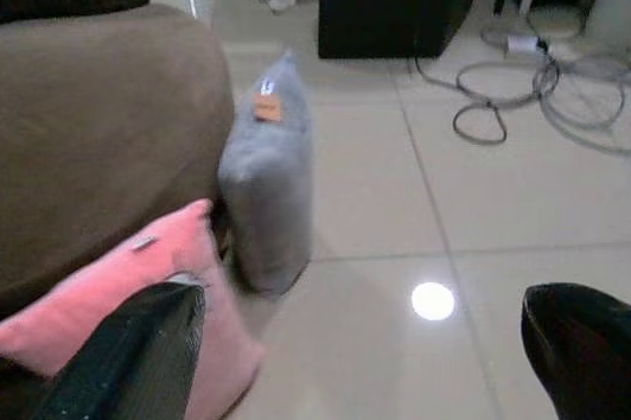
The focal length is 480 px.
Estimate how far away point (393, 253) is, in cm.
100.6
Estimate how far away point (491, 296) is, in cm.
94.8
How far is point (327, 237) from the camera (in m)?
1.029
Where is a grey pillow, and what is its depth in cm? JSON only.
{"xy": [266, 180], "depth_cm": 64.5}
